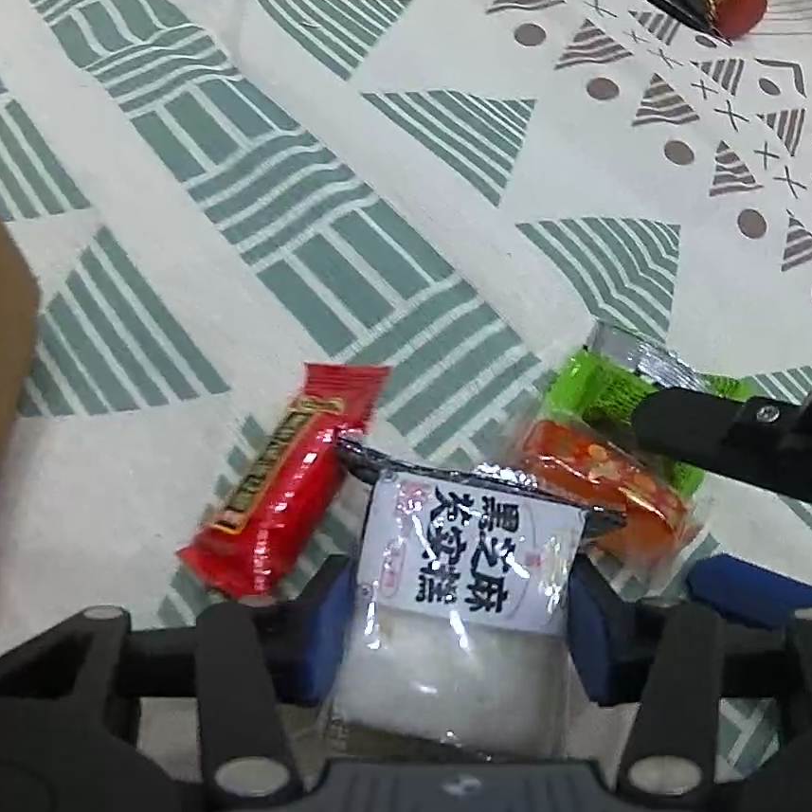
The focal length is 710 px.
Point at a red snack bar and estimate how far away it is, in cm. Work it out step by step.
Pixel: (280, 479)
Opposite edges: (262, 452), (332, 500)
Size in pixels = √((332 - 262)² + (500 - 452)²) = 85 px
Actual size ≈ 2.1 cm
Distance = focal length × actual size / size in pixels = 710 × 2.1 / 85 = 17.5 cm
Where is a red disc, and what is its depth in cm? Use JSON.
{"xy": [741, 11], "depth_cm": 35.0}
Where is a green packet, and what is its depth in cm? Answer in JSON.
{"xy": [605, 388], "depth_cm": 19.7}
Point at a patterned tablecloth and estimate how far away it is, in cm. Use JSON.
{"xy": [374, 167], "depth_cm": 23.2}
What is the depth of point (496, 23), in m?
0.292
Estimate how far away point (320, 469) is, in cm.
16.7
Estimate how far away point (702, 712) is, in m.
0.070
